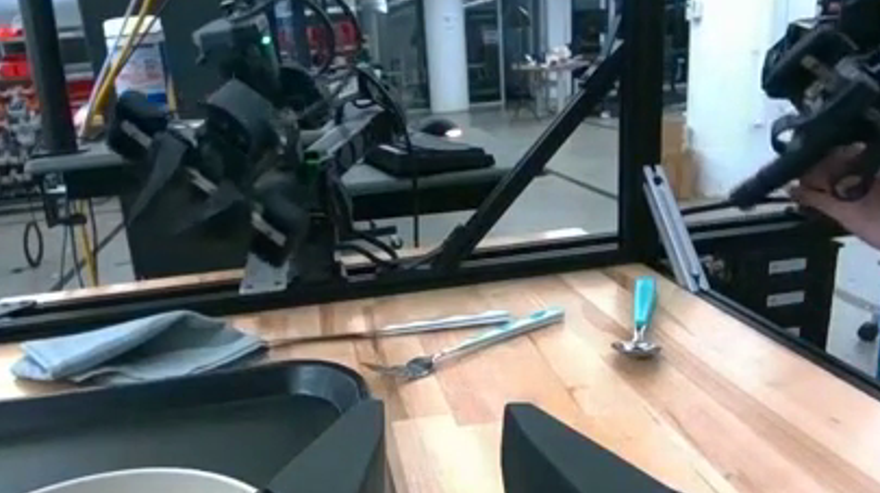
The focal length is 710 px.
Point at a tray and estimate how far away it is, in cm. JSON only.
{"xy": [227, 422], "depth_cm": 51.4}
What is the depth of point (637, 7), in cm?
71.0
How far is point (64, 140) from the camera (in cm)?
97.4
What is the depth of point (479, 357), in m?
0.59
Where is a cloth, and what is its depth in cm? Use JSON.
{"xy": [172, 344], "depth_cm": 65.6}
